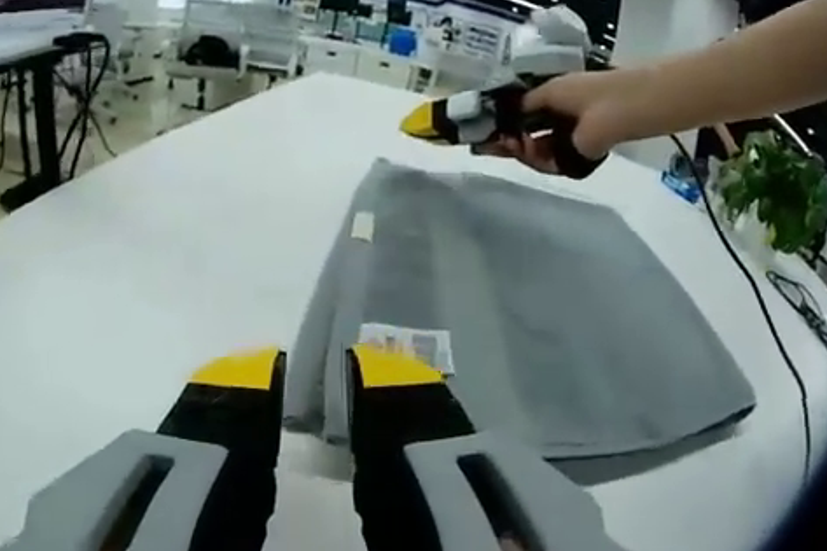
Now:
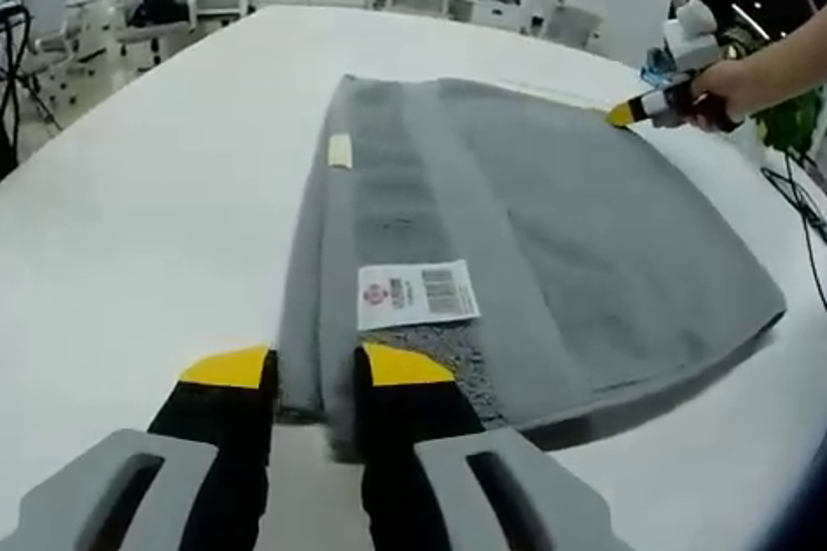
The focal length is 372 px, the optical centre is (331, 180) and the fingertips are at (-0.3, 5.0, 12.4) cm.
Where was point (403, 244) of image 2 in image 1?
[402, 310]
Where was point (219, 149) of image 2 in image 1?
[260, 206]
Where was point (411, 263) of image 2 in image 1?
[406, 326]
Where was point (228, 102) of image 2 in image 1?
[272, 164]
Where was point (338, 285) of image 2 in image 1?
[344, 337]
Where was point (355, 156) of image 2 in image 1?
[376, 232]
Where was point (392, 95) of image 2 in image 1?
[417, 182]
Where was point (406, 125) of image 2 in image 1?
[425, 210]
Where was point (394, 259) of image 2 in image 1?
[392, 321]
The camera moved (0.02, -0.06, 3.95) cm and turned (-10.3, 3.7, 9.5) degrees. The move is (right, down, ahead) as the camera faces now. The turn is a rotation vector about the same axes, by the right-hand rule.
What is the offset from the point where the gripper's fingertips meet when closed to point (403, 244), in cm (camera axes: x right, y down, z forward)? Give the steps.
Match in image 1: (402, 310)
Lens distortion: too large to triangulate
Depth ≈ 17.3 cm
Right of the camera = (x - centre x) * depth / focal length = (403 - 331) * 17.3 / 372 = 3.3 cm
Down from the camera = (y - centre y) * depth / focal length = (244 - 180) * 17.3 / 372 = 3.0 cm
Offset = (right, down, depth) - fingertips = (3.3, 3.0, 17.3) - (-0.3, 5.0, 12.4) = (3.6, -2.0, 4.9) cm
Between the fingers? no
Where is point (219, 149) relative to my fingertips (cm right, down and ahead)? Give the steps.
Match in image 1: (260, 206)
Lens distortion: too large to triangulate
Depth ≈ 25.3 cm
Right of the camera ≈ -7.9 cm
Down from the camera ≈ -2.2 cm
Offset = (right, down, depth) - fingertips = (-7.9, -2.2, 25.3) - (-0.3, 5.0, 12.4) = (-7.6, -7.2, 12.9) cm
Between the fingers? no
